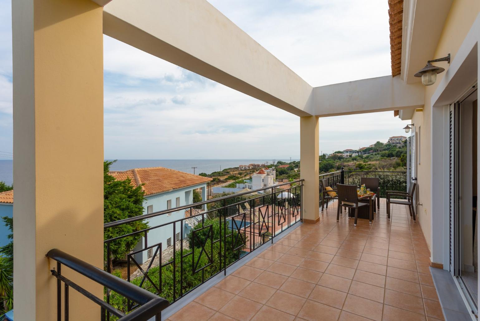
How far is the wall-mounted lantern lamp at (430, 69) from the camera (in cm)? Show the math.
Edges: (449, 53), (421, 82)
Real span ~ 36.8 cm
Span in pixels = sqrt((449 - 421)**2 + (82 - 53)**2) = 40 px
Focal length ~ 230 px
Depth = focal length * real span / span in pixels = 230 * 36.8 / 40 = 211.6 cm
